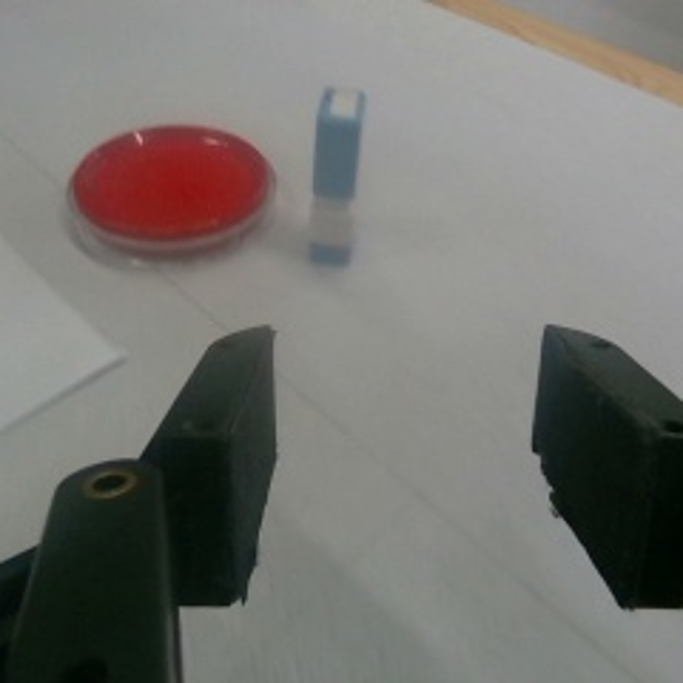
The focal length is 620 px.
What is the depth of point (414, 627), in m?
0.150
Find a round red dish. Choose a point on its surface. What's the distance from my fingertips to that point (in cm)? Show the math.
Where the fingertips would meet: at (400, 376), depth ~ 11.2 cm
Round red dish: at (175, 183), depth ~ 24.4 cm
Forward = object depth - fingertip depth = 24.4 - 11.2 = 13.2 cm
Right of the fingertips ~ -7.8 cm
Down from the fingertips ~ -6.8 cm
Distance = sqrt(forward**2 + right**2 + down**2) = sqrt(13.2**2 + (-7.8)**2 + (-6.8)**2) = 16.8 cm
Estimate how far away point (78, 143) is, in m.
0.281
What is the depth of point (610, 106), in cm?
34.4
